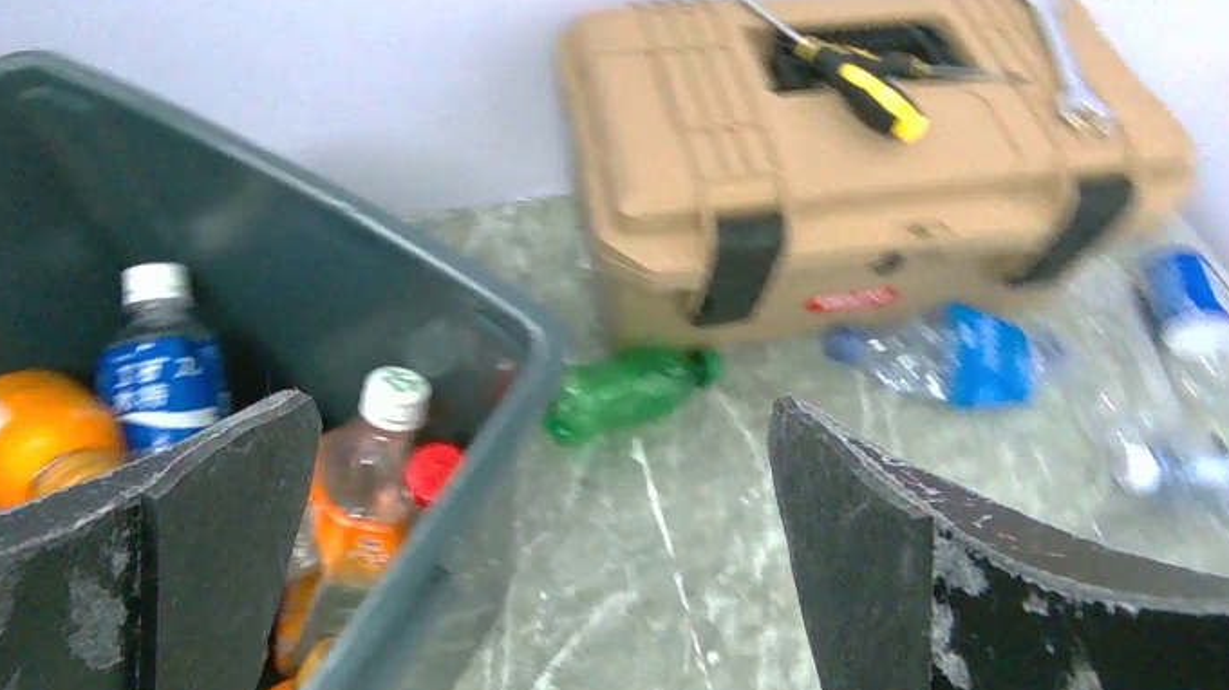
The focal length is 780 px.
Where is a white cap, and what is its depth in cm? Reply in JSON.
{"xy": [396, 389], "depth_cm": 38.3}
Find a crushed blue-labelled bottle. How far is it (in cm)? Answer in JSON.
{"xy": [161, 385], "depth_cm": 40.8}
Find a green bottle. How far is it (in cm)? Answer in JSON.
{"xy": [620, 392], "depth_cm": 61.0}
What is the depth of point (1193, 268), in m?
0.687
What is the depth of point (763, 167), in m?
0.514
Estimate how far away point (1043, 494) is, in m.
0.624
